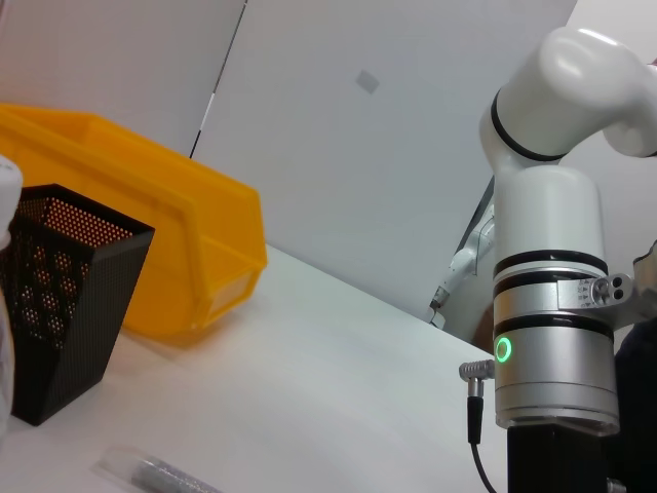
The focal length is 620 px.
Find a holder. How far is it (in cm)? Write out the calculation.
Location: (55, 297)
Opposite edges: (15, 416), (92, 200)
Apparent size = √((92 - 15)² + (416 - 200)²) = 229 px
Physical size ≈ 13.1 cm
Distance from the camera = focal length · physical size / apparent size = 620 · 13.1 / 229 = 35.5 cm
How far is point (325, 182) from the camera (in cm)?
87.3
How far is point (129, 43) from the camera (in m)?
0.669
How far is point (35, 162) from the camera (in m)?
0.472
